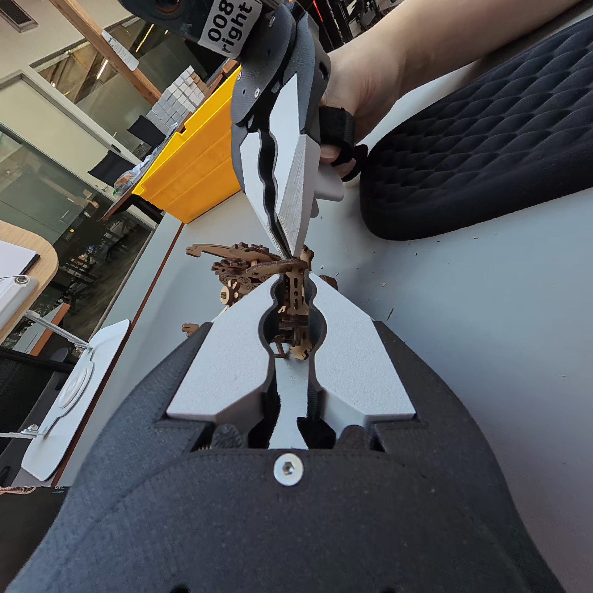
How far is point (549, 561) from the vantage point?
0.079 metres

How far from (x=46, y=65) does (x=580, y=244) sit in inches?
254.02

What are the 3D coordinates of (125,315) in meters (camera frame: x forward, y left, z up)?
(0.454, 0.312, -0.035)

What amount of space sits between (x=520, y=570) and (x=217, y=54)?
23.353ft

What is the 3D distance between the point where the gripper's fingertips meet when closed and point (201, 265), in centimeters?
25.4

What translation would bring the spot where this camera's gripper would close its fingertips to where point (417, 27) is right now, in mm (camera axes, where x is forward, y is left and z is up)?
(27, -88, 180)

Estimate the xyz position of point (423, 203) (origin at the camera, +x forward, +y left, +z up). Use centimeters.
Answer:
(15.6, -8.0, 5.8)

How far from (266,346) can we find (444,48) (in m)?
0.263

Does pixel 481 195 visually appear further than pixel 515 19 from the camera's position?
No

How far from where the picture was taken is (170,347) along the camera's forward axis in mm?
295

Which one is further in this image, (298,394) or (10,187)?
(10,187)

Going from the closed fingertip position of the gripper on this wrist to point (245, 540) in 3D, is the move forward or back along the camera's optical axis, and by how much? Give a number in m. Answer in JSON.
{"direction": "back", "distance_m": 0.111}

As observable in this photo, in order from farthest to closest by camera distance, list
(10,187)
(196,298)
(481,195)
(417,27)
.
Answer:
(10,187) → (196,298) → (417,27) → (481,195)

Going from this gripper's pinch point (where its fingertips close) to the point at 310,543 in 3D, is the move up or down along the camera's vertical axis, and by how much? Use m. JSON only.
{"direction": "down", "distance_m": 0.055}

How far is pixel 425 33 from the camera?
0.596 ft

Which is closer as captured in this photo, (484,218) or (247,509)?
(247,509)

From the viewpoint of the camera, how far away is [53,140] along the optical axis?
3.610 m

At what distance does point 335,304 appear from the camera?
4.11 inches

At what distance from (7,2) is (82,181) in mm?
2602

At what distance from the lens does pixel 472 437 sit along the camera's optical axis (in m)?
0.059

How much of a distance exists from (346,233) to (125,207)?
2.547 metres

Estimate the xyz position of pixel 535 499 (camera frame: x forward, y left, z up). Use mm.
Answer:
(87, -83, -71)

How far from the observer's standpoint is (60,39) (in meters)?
4.019

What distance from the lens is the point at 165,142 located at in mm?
2362

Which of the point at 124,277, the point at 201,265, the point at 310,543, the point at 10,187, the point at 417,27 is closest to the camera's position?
the point at 310,543

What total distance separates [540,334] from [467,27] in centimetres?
22.7

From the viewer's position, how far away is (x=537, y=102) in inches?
5.70
